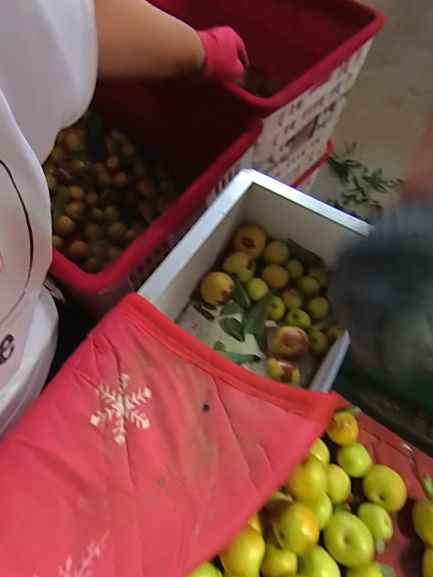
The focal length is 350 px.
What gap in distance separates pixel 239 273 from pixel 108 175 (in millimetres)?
365

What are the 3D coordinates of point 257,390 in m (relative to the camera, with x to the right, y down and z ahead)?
(0.039, 0.097, 0.330)

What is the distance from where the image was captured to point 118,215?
669 millimetres

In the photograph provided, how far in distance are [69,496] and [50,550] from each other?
0.033 m

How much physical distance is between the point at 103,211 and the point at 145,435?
1.625 ft

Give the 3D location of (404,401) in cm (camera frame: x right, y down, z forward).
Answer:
(23.7, 14.3, 43.7)

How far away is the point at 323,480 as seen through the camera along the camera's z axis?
321 millimetres

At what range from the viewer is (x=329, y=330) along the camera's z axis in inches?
17.75

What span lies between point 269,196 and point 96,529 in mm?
389

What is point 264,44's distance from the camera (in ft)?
2.416

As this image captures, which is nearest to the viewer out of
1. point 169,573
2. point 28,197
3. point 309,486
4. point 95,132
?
point 28,197

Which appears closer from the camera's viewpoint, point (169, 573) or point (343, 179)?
point (169, 573)

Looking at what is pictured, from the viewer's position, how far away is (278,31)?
682 millimetres

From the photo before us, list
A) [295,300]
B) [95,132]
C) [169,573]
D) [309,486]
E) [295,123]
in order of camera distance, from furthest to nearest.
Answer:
[95,132] → [295,123] → [295,300] → [309,486] → [169,573]

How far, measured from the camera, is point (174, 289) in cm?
45.5

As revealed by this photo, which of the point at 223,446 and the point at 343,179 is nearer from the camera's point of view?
the point at 223,446

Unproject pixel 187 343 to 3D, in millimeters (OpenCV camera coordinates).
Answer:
(-28, 53, 334)

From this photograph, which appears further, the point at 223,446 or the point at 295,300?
the point at 295,300

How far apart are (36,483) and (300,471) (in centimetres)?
22.1

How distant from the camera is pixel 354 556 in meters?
0.311

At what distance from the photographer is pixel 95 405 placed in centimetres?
28.5

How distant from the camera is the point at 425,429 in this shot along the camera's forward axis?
453mm

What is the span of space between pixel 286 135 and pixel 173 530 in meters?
0.579
